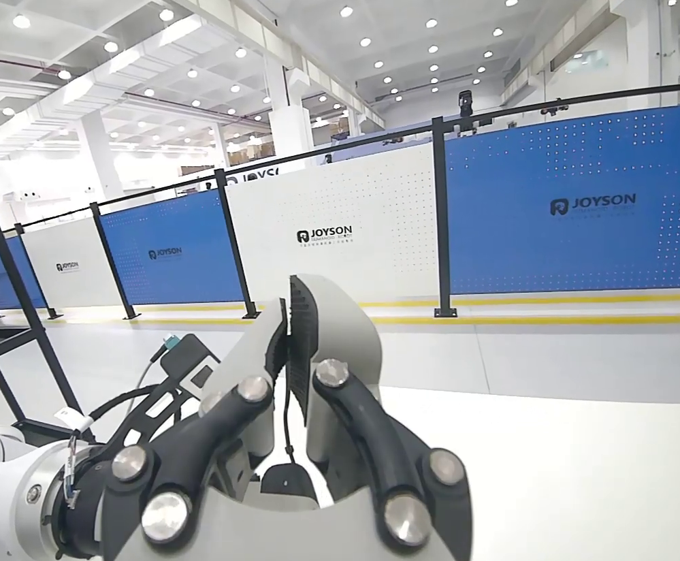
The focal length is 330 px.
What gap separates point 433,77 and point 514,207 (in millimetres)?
5878

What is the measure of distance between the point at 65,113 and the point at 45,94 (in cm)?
33.4

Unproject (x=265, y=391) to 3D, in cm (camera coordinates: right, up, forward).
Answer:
(-1.9, -2.9, 8.1)

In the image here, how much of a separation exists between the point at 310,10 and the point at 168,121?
315.8 cm

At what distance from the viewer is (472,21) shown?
204.23 inches

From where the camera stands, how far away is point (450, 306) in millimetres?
2298

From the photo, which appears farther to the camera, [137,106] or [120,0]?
[137,106]

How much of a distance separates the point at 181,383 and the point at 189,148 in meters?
7.077

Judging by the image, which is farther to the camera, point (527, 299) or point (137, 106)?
point (137, 106)

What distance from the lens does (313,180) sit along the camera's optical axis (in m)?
2.255

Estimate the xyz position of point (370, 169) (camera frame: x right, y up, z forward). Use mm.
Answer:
(171, 674, 2129)

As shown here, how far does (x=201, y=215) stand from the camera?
8.577 ft

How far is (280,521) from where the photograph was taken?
5.8 cm

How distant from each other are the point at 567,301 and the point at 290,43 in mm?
4700

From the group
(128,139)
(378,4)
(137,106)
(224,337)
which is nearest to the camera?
(224,337)

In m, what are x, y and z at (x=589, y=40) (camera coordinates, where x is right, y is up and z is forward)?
(3.630, 3.464, 4.930)

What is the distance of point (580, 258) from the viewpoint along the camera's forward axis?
198.8 centimetres

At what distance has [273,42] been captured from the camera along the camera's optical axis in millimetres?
4118

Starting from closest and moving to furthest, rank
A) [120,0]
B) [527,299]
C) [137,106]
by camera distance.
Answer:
1. [527,299]
2. [120,0]
3. [137,106]

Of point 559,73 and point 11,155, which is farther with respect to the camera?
point 559,73

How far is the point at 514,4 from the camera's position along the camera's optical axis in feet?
15.827

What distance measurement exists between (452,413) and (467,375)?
1.315 meters

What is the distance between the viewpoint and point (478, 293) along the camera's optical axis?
2184 mm
